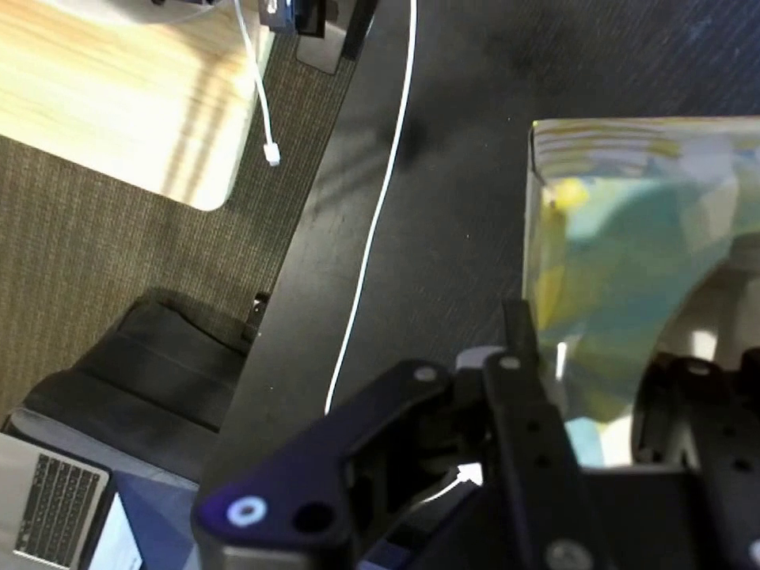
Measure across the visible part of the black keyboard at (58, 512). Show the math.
True size ≈ 11.7 cm
Edges: (26, 503), (86, 520)
Size in pixels = √((86 − 26)² + (520 − 503)²) = 62 px
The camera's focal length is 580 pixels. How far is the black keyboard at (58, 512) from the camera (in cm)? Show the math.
Distance = focal length × true size / size in pixels = 580 × 11.7 / 62 = 109.5 cm
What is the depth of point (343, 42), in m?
1.047
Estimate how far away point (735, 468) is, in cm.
8.8
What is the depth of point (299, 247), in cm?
51.6
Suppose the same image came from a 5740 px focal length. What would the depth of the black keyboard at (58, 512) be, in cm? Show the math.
Distance = focal length × true size / size in pixels = 5740 × 11.7 / 62 = 1083.2 cm
